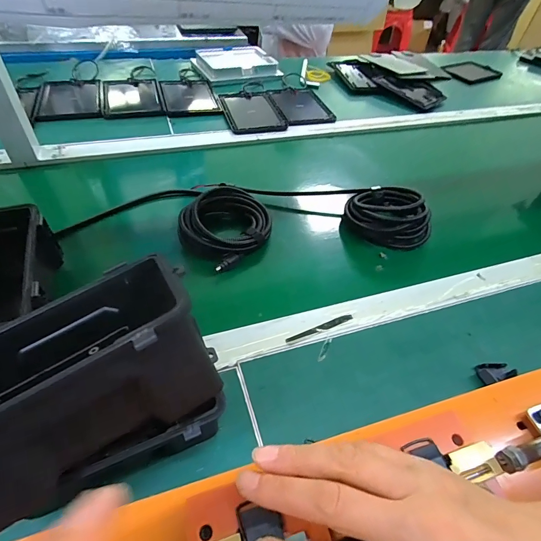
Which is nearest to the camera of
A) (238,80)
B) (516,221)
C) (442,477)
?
(442,477)

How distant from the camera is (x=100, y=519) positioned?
17.8 cm

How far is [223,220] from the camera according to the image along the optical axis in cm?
53.8

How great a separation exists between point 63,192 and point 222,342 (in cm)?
47.1

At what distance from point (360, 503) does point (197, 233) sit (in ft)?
1.186

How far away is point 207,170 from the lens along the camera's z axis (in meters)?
0.684

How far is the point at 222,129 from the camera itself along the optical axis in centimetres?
69.0

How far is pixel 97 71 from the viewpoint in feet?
2.669

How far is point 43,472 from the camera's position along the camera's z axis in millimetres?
204

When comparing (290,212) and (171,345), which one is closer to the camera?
(171,345)

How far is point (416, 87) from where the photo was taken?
2.839 feet

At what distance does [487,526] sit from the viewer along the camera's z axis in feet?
0.536

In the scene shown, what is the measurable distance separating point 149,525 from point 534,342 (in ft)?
1.527

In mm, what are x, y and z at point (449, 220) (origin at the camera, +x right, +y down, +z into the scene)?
(442, -124, 852)

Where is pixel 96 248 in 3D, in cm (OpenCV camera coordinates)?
(-38.7, -4.8, 77.0)

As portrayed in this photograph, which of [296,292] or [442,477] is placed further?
[296,292]

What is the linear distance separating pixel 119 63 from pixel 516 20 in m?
2.223

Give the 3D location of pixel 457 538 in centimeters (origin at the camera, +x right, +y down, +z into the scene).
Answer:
(8.4, 11.9, 15.4)

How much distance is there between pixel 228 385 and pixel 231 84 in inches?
27.79

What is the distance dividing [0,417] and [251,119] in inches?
25.67

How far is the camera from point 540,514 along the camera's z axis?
0.181m

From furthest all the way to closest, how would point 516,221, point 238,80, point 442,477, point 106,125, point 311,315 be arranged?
point 238,80 > point 516,221 > point 106,125 > point 311,315 > point 442,477

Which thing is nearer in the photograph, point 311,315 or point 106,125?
point 311,315
